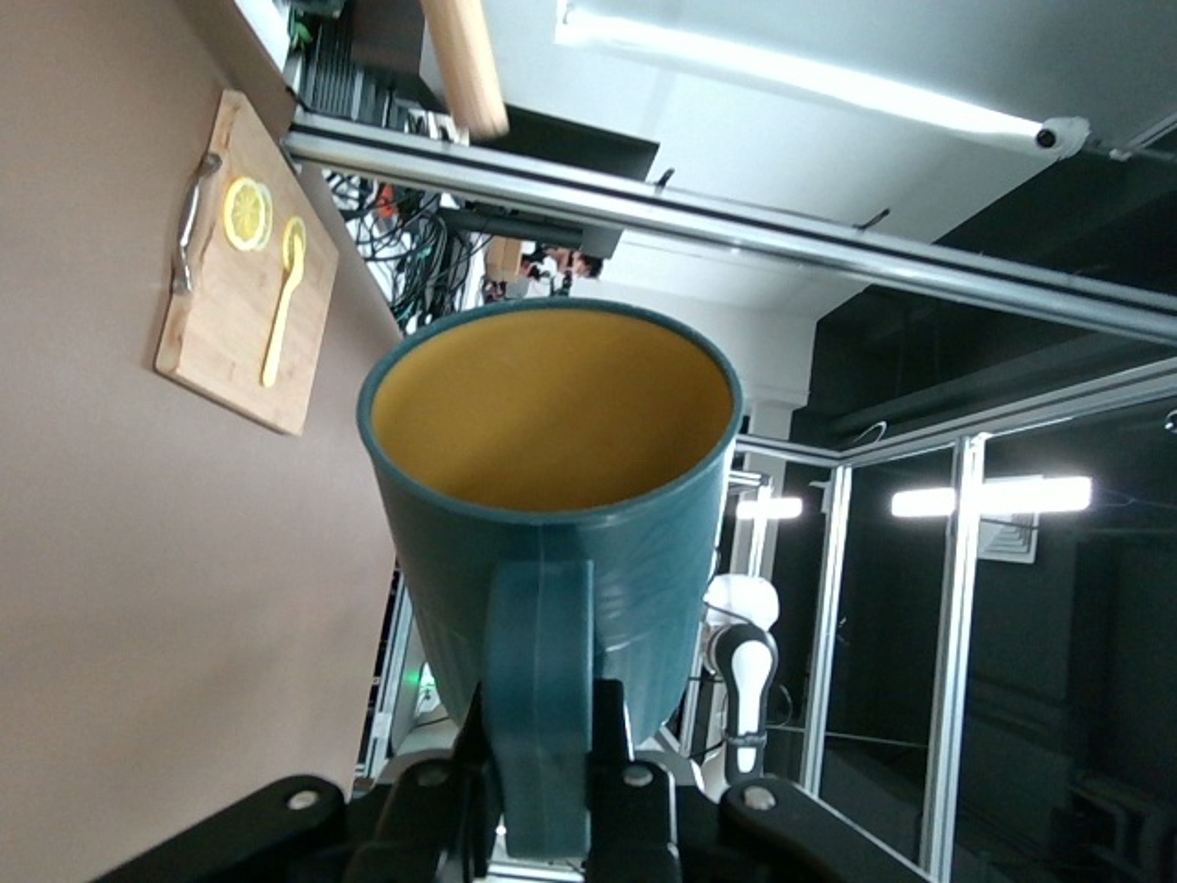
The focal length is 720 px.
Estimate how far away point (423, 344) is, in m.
0.164
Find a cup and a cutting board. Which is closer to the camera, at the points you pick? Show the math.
Cup: pixel (548, 440), depth ≈ 20.0 cm
Cutting board: pixel (214, 341), depth ≈ 60.0 cm
Depths: 20.0 < 60.0
Closer: cup
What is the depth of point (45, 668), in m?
0.468
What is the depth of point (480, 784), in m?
0.125
